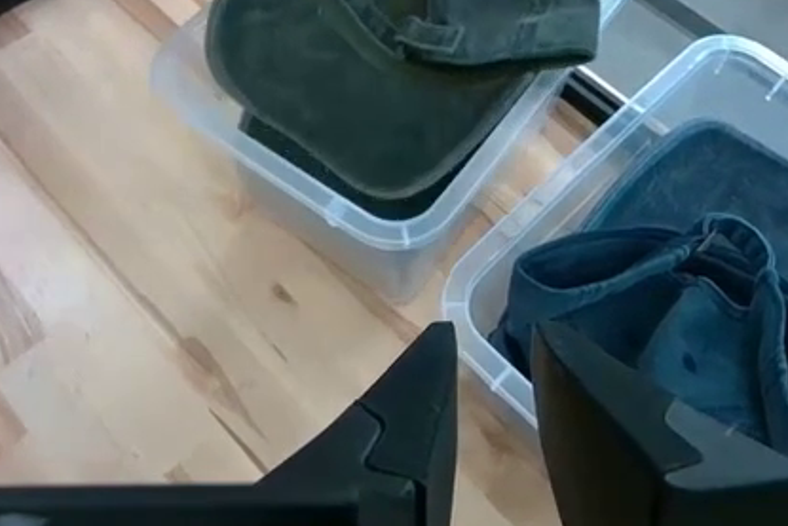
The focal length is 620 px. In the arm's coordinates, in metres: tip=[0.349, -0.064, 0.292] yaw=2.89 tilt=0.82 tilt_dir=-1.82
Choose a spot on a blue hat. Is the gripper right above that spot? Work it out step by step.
Blue hat: at (735, 310)
Where the gripper would land: (467, 502)
Error right in the image ~ 0.136 m
Error up in the image ~ 0.082 m
Image right, in the arm's axes = (cos(yaw), sin(yaw)) = (cos(2.89), sin(2.89)) = (-0.969, 0.249)
Image up, in the arm's axes = (-sin(yaw), cos(yaw)) = (-0.249, -0.969)
Move = error right * image right + error up * image up = 0.136 * (-0.969, 0.249) + 0.082 * (-0.249, -0.969) = (-0.152, -0.046) m
Goal = tip + move = (0.349, -0.064) + (-0.152, -0.046) = (0.197, -0.110) m
Length of the move = sqrt((-0.152)**2 + (-0.046)**2) = 0.159 m
Lined up (within 0.02 m)? 0.159 >= 0.02, so no
